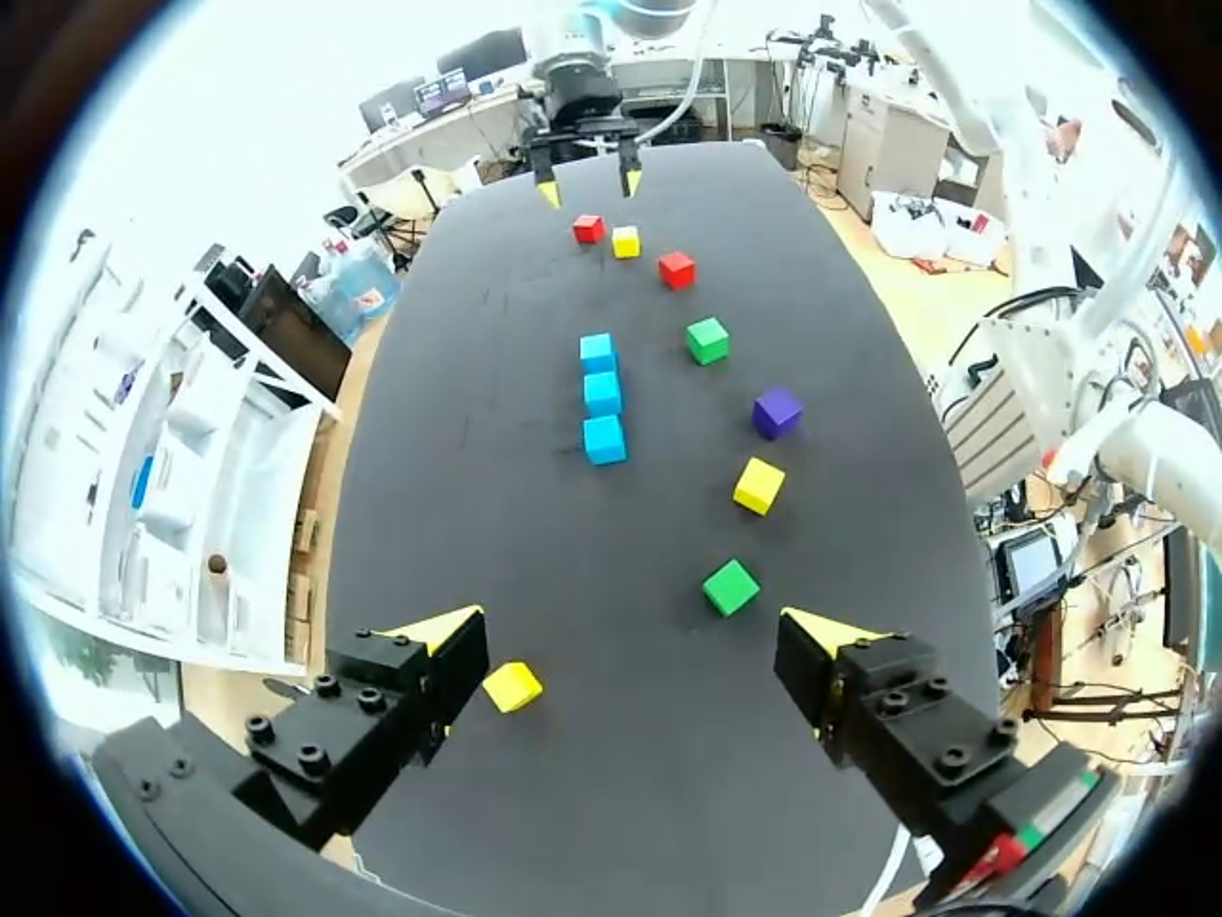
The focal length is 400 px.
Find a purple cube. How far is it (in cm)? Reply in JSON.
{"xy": [778, 411], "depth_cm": 32.5}
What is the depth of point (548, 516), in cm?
35.2
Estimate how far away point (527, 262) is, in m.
0.509
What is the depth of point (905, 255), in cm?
142.0
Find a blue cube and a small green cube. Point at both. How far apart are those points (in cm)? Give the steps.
Blue cube: pixel (604, 434), depth ≈ 34.2 cm
Small green cube: pixel (732, 587), depth ≈ 27.7 cm
Gap in the image plane ≈ 15.0 cm
Depth gap = 34.2 − 27.7 = 6.5 cm
Distance = √(gap in the image plane² + depth gap²) = √(15.0² + 6.5²) = 16.3 cm
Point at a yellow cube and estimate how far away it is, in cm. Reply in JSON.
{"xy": [757, 488], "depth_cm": 30.2}
